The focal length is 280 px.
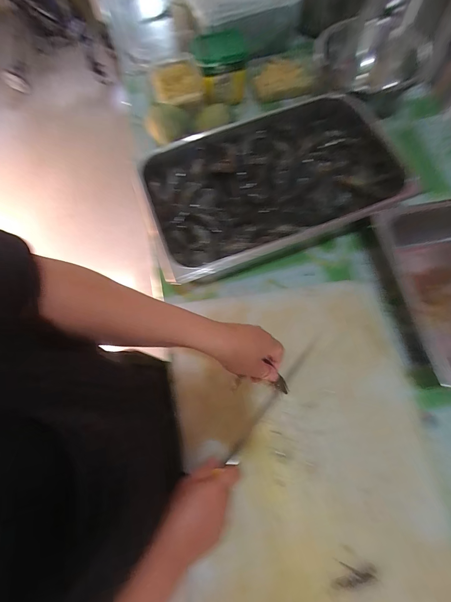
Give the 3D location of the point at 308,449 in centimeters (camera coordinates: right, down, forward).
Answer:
(13.9, 24.9, 47.4)

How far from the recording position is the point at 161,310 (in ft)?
1.16

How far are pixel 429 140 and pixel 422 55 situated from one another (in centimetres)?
20.3

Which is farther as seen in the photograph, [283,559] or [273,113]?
[273,113]

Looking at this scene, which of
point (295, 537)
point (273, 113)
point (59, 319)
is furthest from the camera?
point (273, 113)

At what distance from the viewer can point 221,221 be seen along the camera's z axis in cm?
58.0

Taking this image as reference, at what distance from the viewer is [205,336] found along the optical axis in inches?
13.81

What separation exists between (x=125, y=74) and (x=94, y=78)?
1.67 meters

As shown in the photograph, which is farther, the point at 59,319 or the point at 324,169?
the point at 324,169

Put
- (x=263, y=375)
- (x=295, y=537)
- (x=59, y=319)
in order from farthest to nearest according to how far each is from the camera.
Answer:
(x=295, y=537) > (x=263, y=375) > (x=59, y=319)

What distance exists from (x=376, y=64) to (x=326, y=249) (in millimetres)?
518

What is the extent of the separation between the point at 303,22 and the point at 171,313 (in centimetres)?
101.4

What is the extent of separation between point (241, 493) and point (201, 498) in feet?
0.34

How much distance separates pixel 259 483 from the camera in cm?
45.4

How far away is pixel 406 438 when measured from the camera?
468 mm

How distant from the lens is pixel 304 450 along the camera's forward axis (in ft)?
1.56

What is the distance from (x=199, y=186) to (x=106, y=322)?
1.235ft

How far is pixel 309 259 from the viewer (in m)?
0.60

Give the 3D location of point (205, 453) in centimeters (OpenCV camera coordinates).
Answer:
(-3.3, 25.3, 47.2)

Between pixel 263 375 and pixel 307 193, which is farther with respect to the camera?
pixel 307 193

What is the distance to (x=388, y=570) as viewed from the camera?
16.20 inches

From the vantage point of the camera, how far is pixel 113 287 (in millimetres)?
348

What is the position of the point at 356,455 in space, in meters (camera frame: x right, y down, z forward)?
(0.214, 0.252, 0.462)
